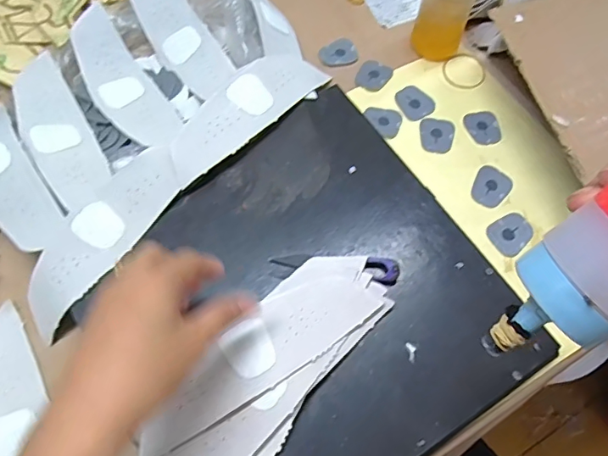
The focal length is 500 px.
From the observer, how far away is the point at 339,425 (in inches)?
13.95

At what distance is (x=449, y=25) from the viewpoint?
1.600 ft

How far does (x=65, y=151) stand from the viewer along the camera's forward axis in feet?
1.469

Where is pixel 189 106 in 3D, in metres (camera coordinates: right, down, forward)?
(-0.107, -0.114, 0.473)

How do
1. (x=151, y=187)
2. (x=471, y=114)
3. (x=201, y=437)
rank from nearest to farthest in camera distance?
(x=201, y=437)
(x=151, y=187)
(x=471, y=114)

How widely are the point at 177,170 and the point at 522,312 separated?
0.994ft

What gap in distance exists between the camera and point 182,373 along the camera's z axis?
0.263 m

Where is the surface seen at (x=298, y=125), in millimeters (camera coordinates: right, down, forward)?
(-5, -95, 461)

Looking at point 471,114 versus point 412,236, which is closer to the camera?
point 412,236

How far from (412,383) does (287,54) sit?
327 millimetres

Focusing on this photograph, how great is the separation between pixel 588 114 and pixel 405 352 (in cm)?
25.6

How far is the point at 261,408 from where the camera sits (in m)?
0.339

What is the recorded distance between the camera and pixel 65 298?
1.305ft

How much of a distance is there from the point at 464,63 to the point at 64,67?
40.2cm

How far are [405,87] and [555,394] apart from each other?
0.922m

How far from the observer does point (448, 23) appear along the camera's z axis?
0.485 m

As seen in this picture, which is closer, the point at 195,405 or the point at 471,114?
the point at 195,405

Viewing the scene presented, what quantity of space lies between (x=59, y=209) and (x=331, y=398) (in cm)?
26.7

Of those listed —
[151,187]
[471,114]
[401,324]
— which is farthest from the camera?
[471,114]

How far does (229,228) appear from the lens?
0.416m

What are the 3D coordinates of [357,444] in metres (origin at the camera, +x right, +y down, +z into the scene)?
(0.038, 0.153, 0.349)

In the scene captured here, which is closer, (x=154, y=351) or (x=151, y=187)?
(x=154, y=351)

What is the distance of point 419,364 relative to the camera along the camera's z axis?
14.56 inches
